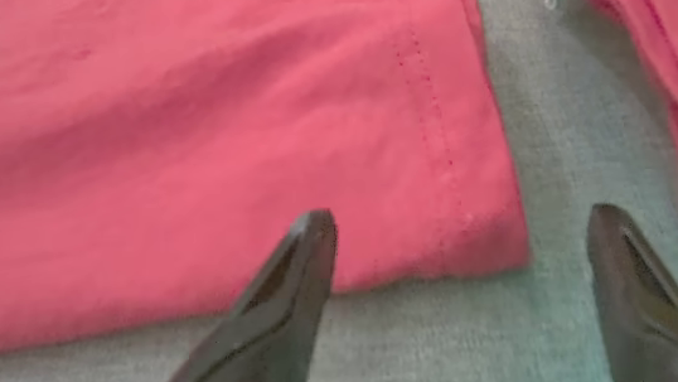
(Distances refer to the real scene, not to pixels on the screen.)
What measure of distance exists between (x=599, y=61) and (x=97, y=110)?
0.415 ft

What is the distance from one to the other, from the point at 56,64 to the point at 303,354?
139mm

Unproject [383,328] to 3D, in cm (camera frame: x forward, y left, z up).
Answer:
(12.4, -0.9, -2.7)

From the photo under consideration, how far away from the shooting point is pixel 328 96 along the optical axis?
0.147m

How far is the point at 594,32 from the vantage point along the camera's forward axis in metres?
0.160

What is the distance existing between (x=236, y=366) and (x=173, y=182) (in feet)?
0.269

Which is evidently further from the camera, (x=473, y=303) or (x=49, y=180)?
(x=49, y=180)

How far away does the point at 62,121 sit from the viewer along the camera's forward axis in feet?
0.542

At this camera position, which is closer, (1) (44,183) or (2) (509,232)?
(2) (509,232)

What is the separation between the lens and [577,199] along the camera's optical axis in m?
0.129

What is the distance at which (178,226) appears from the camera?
5.67 inches

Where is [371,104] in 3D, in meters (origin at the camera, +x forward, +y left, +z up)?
(0.141, -0.007, 0.020)

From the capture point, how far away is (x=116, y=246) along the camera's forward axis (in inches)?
5.79

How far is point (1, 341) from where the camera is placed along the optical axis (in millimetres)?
144

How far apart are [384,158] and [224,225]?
37mm

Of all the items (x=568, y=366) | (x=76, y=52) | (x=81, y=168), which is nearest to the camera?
(x=568, y=366)

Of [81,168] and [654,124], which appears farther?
[81,168]

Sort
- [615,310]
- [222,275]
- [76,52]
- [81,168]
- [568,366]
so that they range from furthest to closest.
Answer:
[76,52]
[81,168]
[222,275]
[568,366]
[615,310]

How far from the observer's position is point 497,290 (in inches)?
4.81

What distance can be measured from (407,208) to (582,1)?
9.1 centimetres

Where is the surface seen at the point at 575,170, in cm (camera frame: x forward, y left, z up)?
(13.4, -5.3, 0.4)

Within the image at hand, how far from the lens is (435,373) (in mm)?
116

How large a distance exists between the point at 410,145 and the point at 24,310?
89mm
